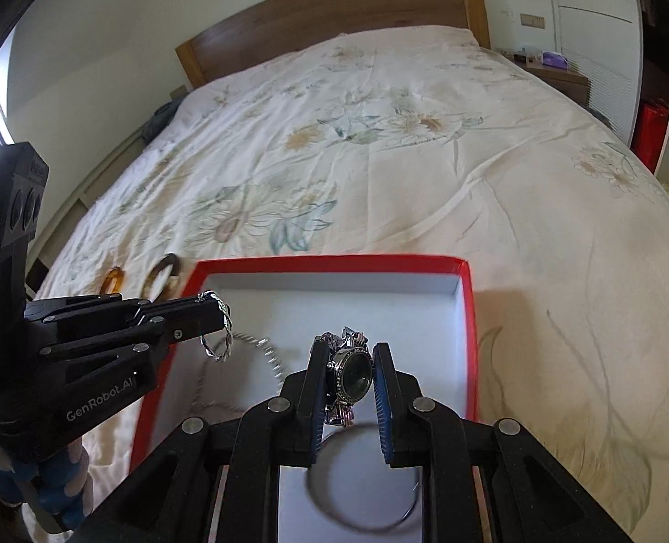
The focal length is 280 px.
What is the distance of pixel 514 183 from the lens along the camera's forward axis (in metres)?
0.214

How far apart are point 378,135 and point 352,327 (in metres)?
0.283

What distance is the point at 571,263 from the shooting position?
0.497 feet

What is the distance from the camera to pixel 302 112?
0.521m

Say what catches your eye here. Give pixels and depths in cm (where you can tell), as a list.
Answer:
- wooden headboard (326, 18)
- silver chain (273, 361)
- jewelled wristwatch (355, 374): 11.0 cm

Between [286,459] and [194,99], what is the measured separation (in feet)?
5.397

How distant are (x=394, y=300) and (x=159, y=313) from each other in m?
0.149

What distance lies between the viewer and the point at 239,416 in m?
0.171

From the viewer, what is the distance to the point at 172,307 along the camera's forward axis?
13.1 centimetres

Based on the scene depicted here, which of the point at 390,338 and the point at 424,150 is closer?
the point at 390,338

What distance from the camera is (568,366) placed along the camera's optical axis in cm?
11.9

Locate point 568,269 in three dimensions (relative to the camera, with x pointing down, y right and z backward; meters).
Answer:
(-0.003, 0.167, -0.150)

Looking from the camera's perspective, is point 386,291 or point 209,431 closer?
point 209,431

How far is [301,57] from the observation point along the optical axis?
38.31 inches

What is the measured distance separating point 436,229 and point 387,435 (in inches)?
7.25

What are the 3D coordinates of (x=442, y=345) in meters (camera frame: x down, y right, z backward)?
(0.047, 0.068, -0.165)

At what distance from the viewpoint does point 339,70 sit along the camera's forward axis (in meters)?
0.763

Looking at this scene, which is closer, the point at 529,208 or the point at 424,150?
the point at 529,208
